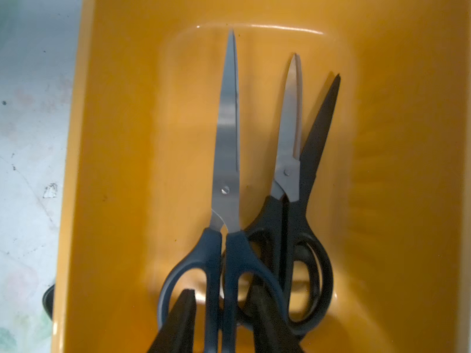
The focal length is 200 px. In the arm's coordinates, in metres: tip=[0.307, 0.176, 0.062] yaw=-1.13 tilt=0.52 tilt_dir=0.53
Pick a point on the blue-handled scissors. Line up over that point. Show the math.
Blue-handled scissors: at (242, 260)
Spot straight below the gripper: (218, 295)
Gap right in the image ≈ 0.010 m
Gap up in the image ≈ 0.019 m
Image right, in the arm's axes = (cos(yaw), sin(yaw)) = (cos(-1.13), sin(-1.13)) = (0.427, -0.904)
Image up, in the arm's axes = (-sin(yaw), cos(yaw)) = (0.904, 0.427)
Move = gap right × image right + gap up × image up = 0.010 × (0.427, -0.904) + 0.019 × (0.904, 0.427) = (0.021, -0.001) m
Target = tip + move = (0.307, 0.176) + (0.021, -0.001) = (0.328, 0.175) m
Length of the move = √(0.021² + (-0.001)²) = 0.021 m
Lined up already (within 0.02 m)? 0.021 ≥ 0.02, so no
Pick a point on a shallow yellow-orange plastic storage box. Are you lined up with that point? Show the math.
Shallow yellow-orange plastic storage box: at (393, 210)
Spot straight below the gripper: (218, 295)
Gap right in the image ≈ 0.098 m
Gap up in the image ≈ 0.037 m
Image right, in the arm's axes = (cos(yaw), sin(yaw)) = (cos(-1.13), sin(-1.13)) = (0.427, -0.904)
Image up, in the arm's axes = (-sin(yaw), cos(yaw)) = (0.904, 0.427)
Move = gap right × image right + gap up × image up = 0.098 × (0.427, -0.904) + 0.037 × (0.904, 0.427) = (0.075, -0.073) m
Target = tip + move = (0.307, 0.176) + (0.075, -0.073) = (0.382, 0.103) m
Length of the move = √(0.075² + (-0.073)²) = 0.105 m
Lined up (within 0.02 m)? 0.105 ≥ 0.02, so no
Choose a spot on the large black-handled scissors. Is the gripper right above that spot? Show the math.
Large black-handled scissors: at (279, 229)
Spot straight below the gripper: (218, 295)
Gap right in the image ≈ 0.037 m
Gap up in the image ≈ 0.024 m
Image right, in the arm's axes = (cos(yaw), sin(yaw)) = (cos(-1.13), sin(-1.13)) = (0.427, -0.904)
Image up, in the arm's axes = (-sin(yaw), cos(yaw)) = (0.904, 0.427)
Move = gap right × image right + gap up × image up = 0.037 × (0.427, -0.904) + 0.024 × (0.904, 0.427) = (0.037, -0.023) m
Target = tip + move = (0.307, 0.176) + (0.037, -0.023) = (0.344, 0.153) m
Length of the move = √(0.037² + (-0.023)²) = 0.044 m
Lined up (within 0.02 m)? 0.044 ≥ 0.02, so no
